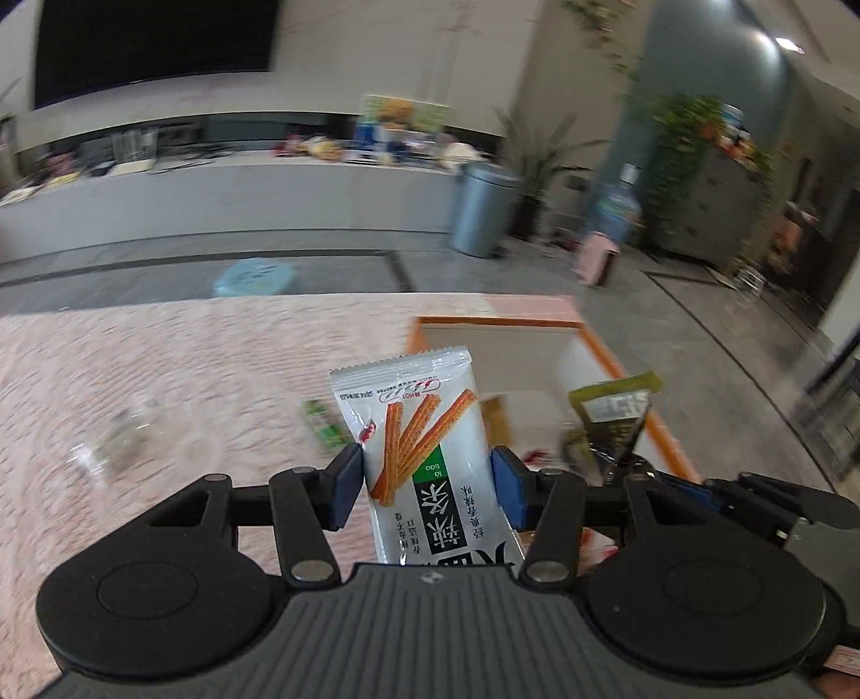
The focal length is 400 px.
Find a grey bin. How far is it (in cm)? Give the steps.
Position in the image: (488, 197)
Edges: (456, 205), (513, 215)
Span in the image = sqrt((513 - 456)**2 + (215 - 205)**2) = 58 px
True span ~ 25.0 cm
Distance = focal length * true span / span in the image = 400 * 25.0 / 58 = 172.4 cm
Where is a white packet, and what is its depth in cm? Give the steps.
Position in the image: (434, 506)
Edges: (367, 487), (488, 455)
Span in the image = sqrt((488 - 367)**2 + (487 - 455)**2) = 125 px
True span ~ 4.5 cm
Distance = focal length * true span / span in the image = 400 * 4.5 / 125 = 14.4 cm
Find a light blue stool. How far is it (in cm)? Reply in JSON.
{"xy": [249, 277], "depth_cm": 102.3}
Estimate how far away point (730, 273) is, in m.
2.789
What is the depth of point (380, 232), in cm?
173.7
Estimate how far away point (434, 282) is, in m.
1.504
